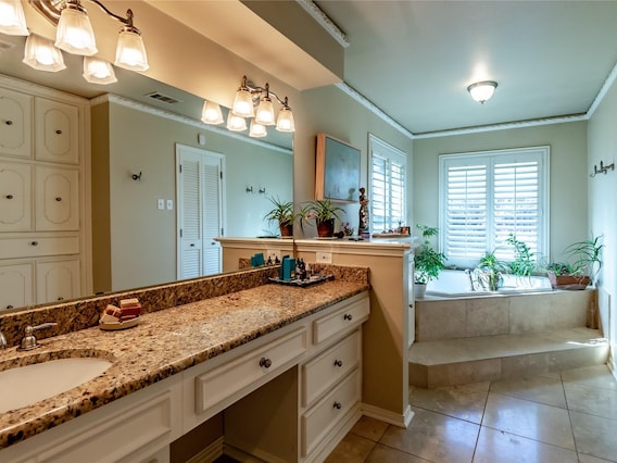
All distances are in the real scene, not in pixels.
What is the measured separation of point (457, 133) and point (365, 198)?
2.40 m

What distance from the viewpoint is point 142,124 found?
1410 millimetres

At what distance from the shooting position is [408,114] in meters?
4.13

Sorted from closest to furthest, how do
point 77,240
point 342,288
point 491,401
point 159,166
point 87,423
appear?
point 87,423
point 77,240
point 159,166
point 342,288
point 491,401

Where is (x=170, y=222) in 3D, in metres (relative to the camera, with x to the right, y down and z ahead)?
(-0.61, -0.04, 1.54)

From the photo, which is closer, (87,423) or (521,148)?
(87,423)

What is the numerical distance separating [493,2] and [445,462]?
2.58 metres

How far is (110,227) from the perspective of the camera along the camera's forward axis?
1294 mm

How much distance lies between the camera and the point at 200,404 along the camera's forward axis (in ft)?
3.42

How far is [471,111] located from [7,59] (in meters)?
4.21

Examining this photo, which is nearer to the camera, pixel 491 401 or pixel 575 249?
pixel 491 401

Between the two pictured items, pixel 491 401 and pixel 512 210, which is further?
pixel 512 210

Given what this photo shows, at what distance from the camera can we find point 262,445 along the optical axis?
5.50ft

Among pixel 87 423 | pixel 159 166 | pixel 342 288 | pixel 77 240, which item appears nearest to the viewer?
pixel 87 423

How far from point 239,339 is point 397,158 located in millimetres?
3875

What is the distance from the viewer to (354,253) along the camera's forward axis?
2.12m

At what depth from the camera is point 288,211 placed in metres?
2.36

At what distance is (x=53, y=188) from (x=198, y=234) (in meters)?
0.63

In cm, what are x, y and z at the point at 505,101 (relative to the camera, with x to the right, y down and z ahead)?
(217, -143, 366)

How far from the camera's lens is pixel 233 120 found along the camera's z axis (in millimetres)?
1940

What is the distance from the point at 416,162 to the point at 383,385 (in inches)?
151

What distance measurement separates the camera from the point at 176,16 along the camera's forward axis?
1.69 m

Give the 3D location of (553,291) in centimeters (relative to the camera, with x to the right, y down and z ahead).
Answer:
(244, 60, 329)
